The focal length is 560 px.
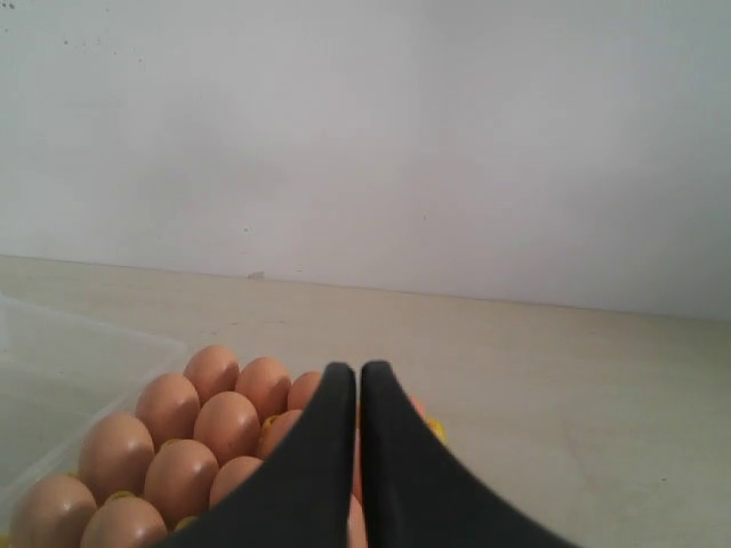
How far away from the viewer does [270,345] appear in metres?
0.592

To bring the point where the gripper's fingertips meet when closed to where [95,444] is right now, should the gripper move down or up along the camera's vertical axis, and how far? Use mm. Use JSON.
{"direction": "down", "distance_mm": 83}

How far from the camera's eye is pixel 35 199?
76.4cm

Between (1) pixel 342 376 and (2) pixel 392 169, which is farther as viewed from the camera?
(2) pixel 392 169

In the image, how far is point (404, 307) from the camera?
0.690 metres

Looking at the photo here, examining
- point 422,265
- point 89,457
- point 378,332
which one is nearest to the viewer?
point 89,457

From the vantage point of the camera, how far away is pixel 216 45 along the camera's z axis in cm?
64.6

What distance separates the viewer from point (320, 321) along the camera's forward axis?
0.649 metres

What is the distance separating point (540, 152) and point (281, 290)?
357 mm

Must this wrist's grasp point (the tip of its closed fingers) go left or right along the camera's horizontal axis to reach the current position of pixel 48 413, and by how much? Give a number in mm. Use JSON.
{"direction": "left", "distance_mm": 261}

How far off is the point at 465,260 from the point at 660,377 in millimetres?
245

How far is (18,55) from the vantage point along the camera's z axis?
68.7 cm

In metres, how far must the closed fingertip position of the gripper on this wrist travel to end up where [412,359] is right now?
0.468

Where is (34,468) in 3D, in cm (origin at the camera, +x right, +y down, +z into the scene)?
(-19.5, 13.0, 33.8)

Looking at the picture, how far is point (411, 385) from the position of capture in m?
0.534

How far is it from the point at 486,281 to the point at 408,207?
13.8 centimetres

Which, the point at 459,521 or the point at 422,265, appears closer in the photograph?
the point at 459,521

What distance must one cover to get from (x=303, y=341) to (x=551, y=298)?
319mm

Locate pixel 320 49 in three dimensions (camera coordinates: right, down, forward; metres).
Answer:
(-0.048, -0.224, 0.630)

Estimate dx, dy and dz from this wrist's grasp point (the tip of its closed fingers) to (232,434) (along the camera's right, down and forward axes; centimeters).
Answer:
(-8.4, 8.6, 24.2)

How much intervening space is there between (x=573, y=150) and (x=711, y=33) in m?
0.166

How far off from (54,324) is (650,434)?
528 mm

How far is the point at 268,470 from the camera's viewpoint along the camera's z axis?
0.076 metres

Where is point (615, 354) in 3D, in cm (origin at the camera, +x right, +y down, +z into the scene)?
(26.8, 11.1, 60.6)

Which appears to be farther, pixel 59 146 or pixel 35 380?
pixel 59 146

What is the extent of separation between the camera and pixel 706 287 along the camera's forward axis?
0.672 metres

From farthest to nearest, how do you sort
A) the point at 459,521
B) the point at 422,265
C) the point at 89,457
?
the point at 422,265, the point at 89,457, the point at 459,521
